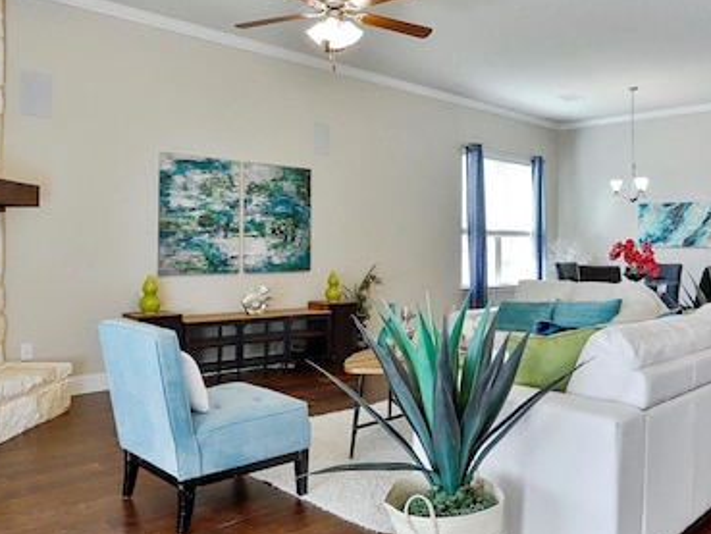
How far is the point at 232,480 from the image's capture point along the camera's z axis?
11.2 feet

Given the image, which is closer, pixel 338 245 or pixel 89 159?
pixel 89 159

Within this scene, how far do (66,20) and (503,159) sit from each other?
17.5ft

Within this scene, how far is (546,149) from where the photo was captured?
923cm

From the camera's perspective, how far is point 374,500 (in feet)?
10.0

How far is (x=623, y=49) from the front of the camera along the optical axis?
229 inches

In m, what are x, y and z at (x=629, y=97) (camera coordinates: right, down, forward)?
(3.26, -2.02, 7.63)

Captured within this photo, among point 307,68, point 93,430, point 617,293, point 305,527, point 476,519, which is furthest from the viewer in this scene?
point 307,68

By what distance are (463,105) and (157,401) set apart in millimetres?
6119

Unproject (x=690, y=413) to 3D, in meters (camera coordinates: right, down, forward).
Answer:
(1.28, 0.56, 2.47)

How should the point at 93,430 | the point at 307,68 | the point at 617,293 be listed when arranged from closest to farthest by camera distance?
the point at 93,430, the point at 617,293, the point at 307,68

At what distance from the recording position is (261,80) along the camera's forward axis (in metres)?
6.08

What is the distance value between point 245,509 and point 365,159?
4.51 m

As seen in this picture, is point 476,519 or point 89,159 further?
point 89,159

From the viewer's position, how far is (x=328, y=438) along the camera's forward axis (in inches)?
158

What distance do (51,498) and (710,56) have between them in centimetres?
624

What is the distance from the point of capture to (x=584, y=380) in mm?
2377

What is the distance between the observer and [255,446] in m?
2.95

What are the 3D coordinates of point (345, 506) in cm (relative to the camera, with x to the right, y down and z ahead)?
(-4, 106, 300)

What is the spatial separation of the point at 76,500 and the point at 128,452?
31 centimetres

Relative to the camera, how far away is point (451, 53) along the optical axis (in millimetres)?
6099

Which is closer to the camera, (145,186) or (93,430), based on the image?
(93,430)

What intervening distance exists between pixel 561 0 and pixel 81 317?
426 centimetres
